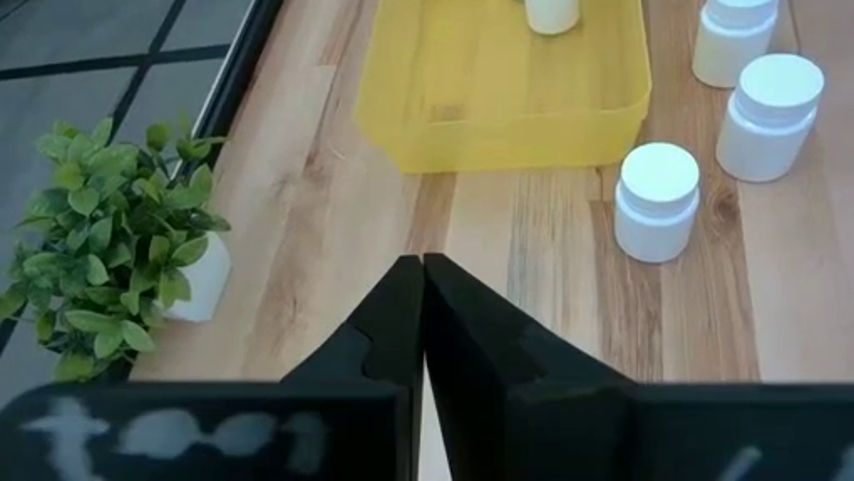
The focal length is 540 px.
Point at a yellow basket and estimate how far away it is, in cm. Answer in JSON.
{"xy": [491, 96], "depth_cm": 42.4}
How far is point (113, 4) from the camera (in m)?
2.367
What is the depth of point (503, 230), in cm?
36.1
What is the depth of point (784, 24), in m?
0.370
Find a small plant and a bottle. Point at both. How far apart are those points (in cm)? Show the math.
Small plant: pixel (123, 220), depth ≈ 31.7 cm
Bottle: pixel (769, 119), depth ≈ 27.8 cm
Gap in the image plane ≈ 35.7 cm
Depth gap = 31.7 − 27.8 = 3.9 cm
Distance = √(gap in the image plane² + depth gap²) = √(35.7² + 3.9²) = 35.9 cm
